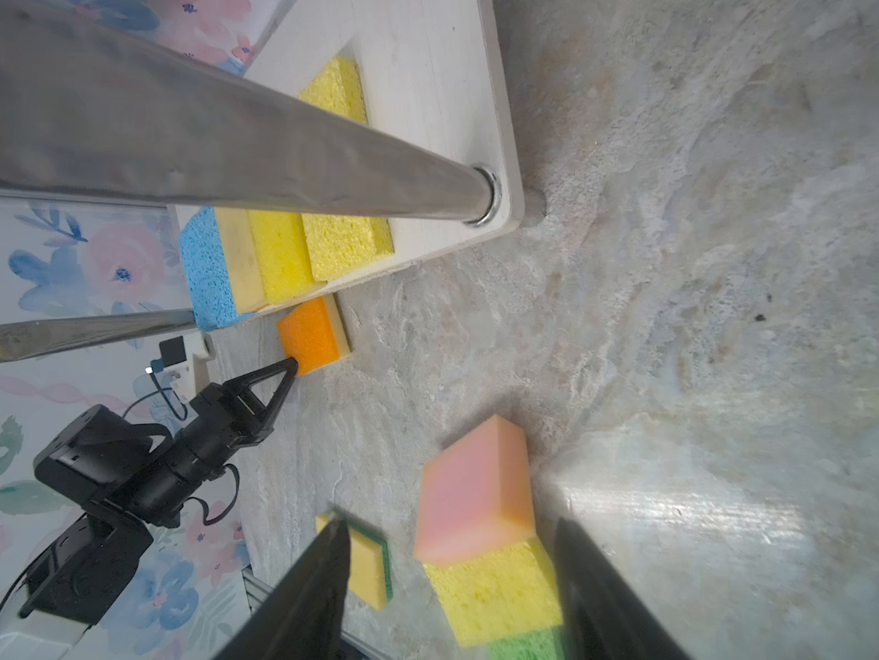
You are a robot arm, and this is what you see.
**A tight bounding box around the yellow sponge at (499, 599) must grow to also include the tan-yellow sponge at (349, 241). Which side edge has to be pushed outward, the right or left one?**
left

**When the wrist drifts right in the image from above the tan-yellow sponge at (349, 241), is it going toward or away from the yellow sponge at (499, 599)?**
toward

